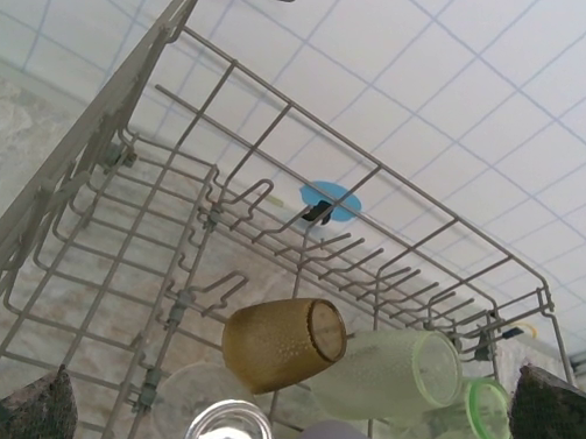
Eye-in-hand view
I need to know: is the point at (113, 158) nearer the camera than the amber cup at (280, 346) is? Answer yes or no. No
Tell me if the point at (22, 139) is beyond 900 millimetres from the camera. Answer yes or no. No
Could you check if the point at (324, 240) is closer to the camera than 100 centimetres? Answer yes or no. Yes
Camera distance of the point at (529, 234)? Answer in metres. 0.629 metres
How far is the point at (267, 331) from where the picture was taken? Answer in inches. 13.6 inches
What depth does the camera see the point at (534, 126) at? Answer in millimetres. 503 millimetres
